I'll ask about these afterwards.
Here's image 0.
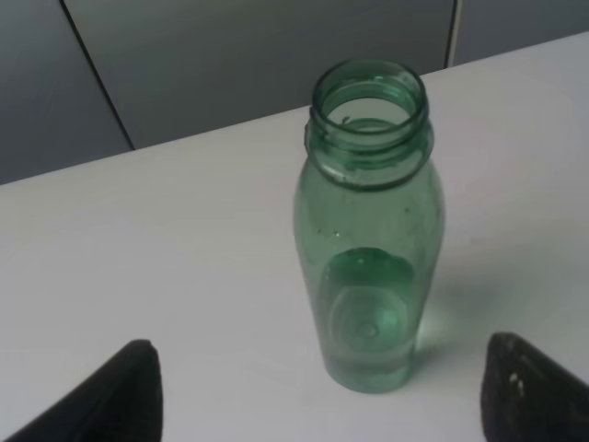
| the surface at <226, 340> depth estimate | 15.4 inches |
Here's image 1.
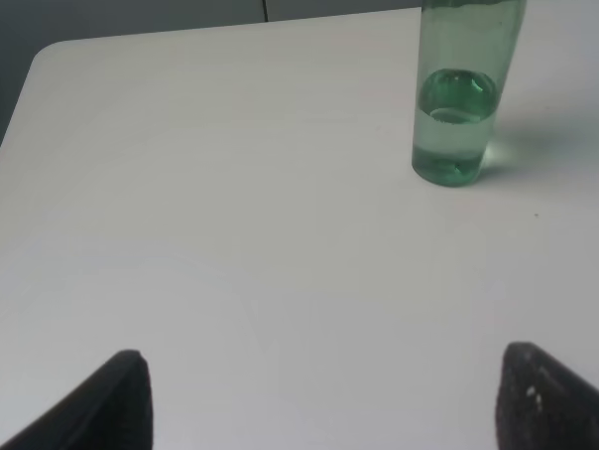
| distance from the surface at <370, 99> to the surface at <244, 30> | 7.3 inches |
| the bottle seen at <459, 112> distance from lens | 17.5 inches |
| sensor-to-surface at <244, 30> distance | 26.6 inches |
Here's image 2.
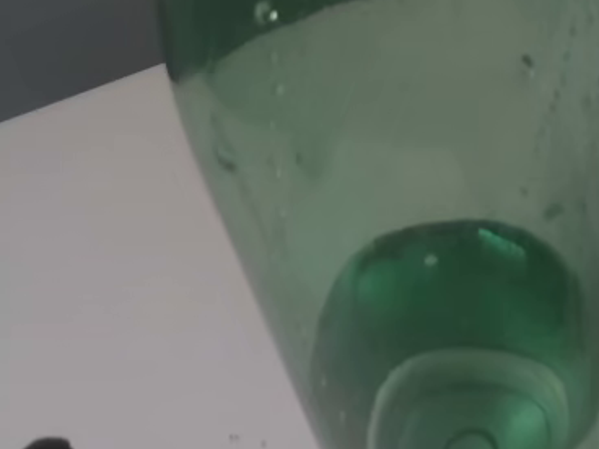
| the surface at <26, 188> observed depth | 15.5 inches |
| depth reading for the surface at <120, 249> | 14.1 inches |
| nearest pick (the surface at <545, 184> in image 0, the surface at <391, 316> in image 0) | the surface at <391, 316> in image 0 |
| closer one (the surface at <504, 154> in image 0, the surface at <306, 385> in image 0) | the surface at <306, 385> in image 0 |
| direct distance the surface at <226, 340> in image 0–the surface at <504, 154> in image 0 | 10.7 inches |
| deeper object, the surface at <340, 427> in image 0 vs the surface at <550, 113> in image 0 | the surface at <550, 113> in image 0 |
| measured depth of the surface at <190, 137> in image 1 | 22.2 inches |
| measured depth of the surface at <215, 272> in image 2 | 13.3 inches |
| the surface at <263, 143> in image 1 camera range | 21.7 inches |
